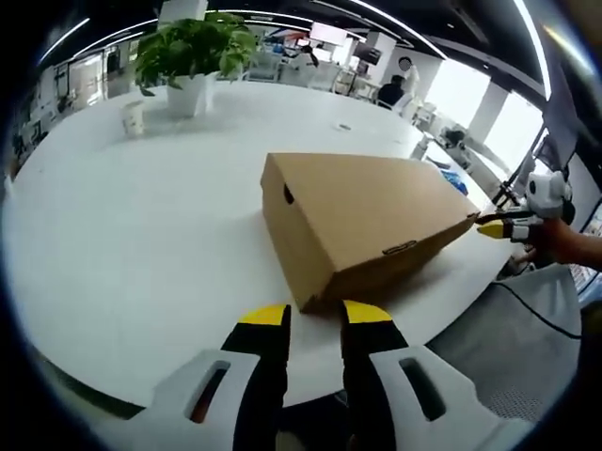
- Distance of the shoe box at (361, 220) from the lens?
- 167 mm, roughly.
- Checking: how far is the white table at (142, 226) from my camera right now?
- Somewhere near 198 mm.
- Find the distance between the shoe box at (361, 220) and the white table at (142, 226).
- Straight line: 270 mm.
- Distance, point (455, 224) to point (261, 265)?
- ~239 mm
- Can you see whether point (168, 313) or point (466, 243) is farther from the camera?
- Point (466, 243) is more distant.
